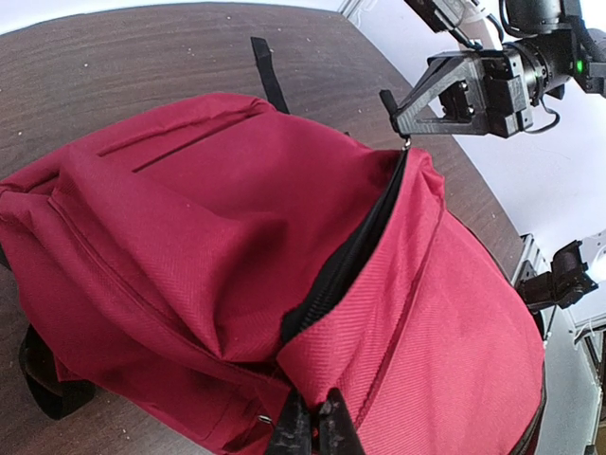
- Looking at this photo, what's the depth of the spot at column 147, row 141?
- ~20.8 cm
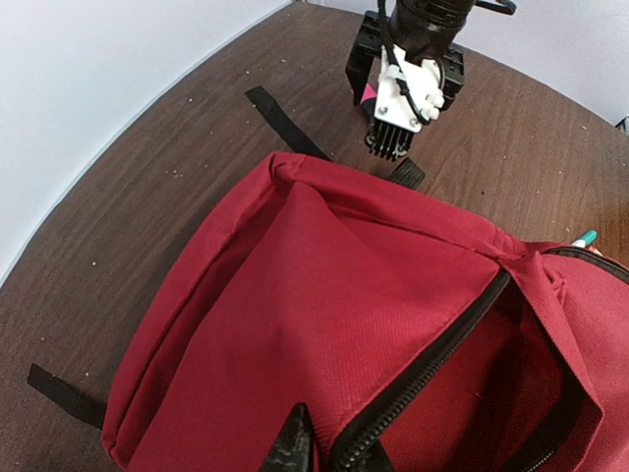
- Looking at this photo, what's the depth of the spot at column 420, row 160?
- ~35.7 cm
